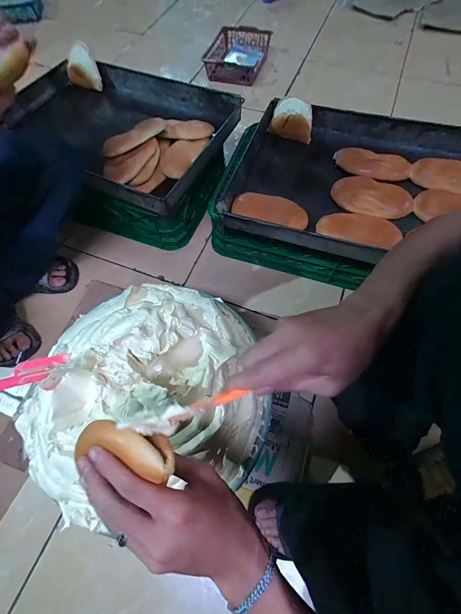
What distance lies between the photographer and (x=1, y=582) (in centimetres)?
52.3

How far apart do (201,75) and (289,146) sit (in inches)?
25.32

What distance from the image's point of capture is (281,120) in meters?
0.719

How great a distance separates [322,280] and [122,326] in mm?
532

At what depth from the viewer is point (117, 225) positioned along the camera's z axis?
2.613 feet

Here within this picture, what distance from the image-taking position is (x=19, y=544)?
0.542 m

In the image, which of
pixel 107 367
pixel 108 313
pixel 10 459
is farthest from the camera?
pixel 10 459

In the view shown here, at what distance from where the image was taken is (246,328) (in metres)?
0.509

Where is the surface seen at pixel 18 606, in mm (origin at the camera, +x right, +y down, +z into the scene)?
(-361, 512, 470)

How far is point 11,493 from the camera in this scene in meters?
0.616

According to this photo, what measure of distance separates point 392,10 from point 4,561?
7.695 ft

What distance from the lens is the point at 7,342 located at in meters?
0.671

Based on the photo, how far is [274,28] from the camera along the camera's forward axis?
1.403 meters

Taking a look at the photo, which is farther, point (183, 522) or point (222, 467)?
point (222, 467)

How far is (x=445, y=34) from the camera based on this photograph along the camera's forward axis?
1268 mm

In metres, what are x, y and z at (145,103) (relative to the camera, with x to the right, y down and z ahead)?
(-0.267, -0.641, 0.866)

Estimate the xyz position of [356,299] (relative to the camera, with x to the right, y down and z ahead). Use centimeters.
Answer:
(12.8, -0.7, 28.0)

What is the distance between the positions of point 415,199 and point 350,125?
263mm

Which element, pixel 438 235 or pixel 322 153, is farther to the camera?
pixel 322 153

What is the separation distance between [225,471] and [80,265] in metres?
0.679

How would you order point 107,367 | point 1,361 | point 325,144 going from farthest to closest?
point 325,144
point 1,361
point 107,367

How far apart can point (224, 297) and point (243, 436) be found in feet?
1.283

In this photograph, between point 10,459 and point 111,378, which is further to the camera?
point 10,459
